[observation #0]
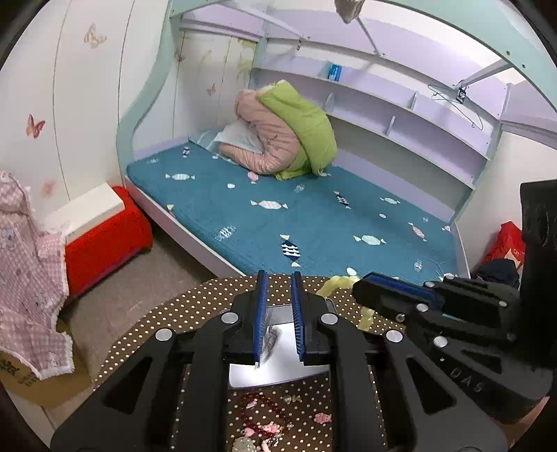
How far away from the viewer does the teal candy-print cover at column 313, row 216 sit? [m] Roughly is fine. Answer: Approximately 1.00 m.
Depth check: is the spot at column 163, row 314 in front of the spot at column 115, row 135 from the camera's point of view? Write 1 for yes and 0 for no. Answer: 1
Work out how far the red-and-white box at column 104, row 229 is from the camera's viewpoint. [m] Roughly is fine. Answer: Approximately 0.77 m.
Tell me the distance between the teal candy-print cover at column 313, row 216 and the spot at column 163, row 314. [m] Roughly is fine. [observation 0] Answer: Approximately 0.83 m.
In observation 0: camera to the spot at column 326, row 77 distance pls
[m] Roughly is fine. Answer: Approximately 1.20 m.
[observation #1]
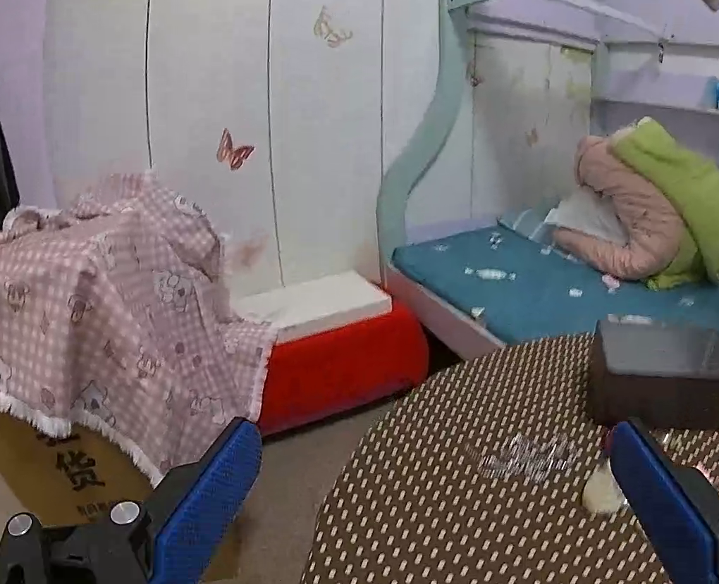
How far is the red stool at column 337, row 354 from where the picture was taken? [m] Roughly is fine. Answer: Approximately 1.28 m.
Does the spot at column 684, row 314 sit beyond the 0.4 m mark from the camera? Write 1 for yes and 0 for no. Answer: 1
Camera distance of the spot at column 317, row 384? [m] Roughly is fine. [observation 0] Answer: Approximately 0.22 m.
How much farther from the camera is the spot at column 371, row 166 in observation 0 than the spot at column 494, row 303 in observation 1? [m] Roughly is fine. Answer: 0.24 m.
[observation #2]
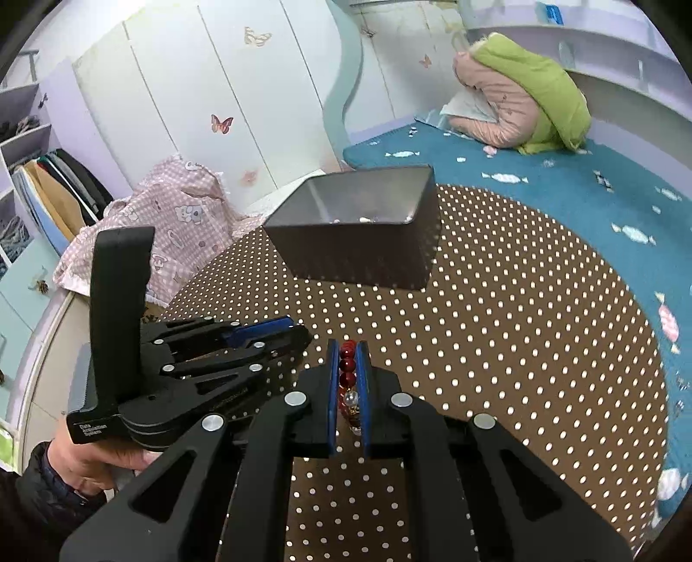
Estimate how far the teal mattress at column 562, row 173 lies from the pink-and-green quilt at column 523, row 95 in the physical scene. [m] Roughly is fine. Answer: Approximately 0.35 m.
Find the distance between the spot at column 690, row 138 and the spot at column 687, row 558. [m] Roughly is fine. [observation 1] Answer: Approximately 1.94 m.
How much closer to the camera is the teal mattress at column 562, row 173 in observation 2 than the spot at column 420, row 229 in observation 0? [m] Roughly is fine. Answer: 0.43 m.
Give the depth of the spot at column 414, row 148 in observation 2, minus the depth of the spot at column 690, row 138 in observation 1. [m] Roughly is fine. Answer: -0.20 m.
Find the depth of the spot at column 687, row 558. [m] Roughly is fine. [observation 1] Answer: Approximately 0.05 m.
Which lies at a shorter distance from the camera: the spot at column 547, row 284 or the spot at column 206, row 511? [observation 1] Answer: The spot at column 206, row 511.
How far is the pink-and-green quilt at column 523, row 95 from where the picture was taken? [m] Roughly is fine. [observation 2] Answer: Approximately 0.68 m.
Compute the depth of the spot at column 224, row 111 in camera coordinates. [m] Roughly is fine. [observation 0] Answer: Approximately 1.51 m.
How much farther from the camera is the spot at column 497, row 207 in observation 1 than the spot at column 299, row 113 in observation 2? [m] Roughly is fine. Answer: 0.56 m.
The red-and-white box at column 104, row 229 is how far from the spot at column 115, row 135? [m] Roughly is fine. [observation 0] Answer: Approximately 0.55 m.
